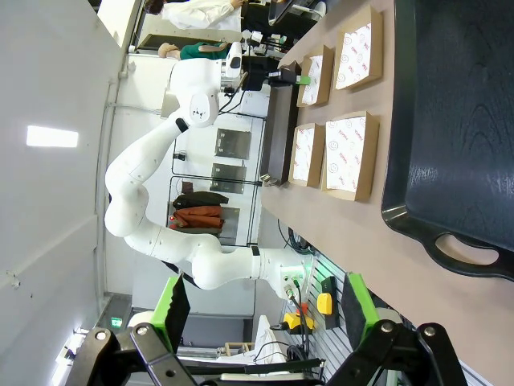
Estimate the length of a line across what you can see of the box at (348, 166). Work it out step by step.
Actual size ≈ 15.2 cm
Endpoints: (345, 199), (353, 112)
Apparent size = √((353 − 345)² + (199 − 112)²) = 87 px
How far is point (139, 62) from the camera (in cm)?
401.5
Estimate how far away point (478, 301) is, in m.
0.220
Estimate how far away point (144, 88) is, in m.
4.070
